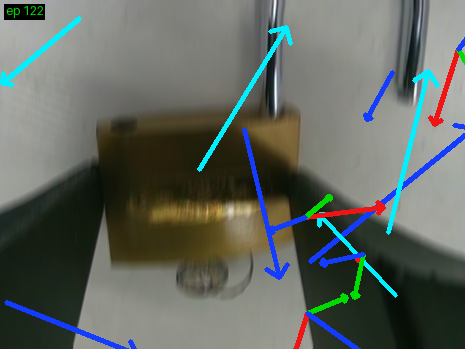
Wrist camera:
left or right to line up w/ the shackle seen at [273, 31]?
right
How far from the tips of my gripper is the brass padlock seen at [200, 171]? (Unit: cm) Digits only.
0.9
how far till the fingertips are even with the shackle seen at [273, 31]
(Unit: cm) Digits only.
3.2
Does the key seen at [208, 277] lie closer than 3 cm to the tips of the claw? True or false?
false
